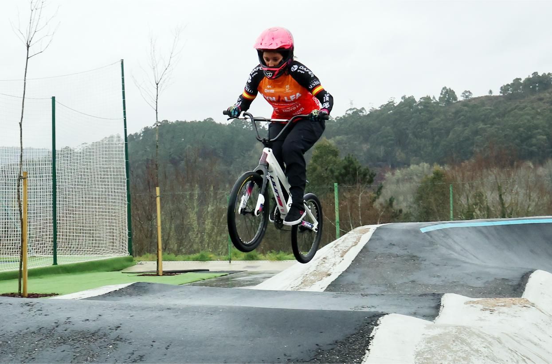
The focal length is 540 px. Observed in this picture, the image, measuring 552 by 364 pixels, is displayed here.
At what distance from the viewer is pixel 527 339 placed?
474 cm

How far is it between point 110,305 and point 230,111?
221 cm

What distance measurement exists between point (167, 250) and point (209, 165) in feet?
15.8

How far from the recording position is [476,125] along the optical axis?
46688 mm

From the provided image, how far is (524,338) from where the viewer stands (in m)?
4.71

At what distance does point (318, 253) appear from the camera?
972 cm

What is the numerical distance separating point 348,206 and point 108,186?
31.2 feet

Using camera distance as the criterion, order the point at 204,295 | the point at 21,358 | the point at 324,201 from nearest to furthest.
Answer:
the point at 21,358
the point at 204,295
the point at 324,201

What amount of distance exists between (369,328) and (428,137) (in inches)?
1786

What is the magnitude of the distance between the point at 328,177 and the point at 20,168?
1076 inches

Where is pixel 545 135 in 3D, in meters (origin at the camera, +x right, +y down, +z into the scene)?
(20.33, -3.48, 41.06)

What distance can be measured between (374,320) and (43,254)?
9.24 m

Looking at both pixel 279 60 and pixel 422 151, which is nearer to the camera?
pixel 279 60

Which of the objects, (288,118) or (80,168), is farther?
(80,168)

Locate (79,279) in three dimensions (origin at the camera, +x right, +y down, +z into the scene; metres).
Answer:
(-3.87, 1.92, 10.70)

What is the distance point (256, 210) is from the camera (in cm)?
527

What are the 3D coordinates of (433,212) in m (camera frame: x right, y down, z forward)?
(6.09, 1.18, 21.06)

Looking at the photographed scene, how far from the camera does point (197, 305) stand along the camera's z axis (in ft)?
16.1

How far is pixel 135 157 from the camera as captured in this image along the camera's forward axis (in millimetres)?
28141

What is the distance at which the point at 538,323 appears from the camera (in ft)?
17.4

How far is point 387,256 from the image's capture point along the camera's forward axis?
28.8 ft

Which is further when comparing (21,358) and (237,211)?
(237,211)

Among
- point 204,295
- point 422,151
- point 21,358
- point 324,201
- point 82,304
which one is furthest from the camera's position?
point 422,151
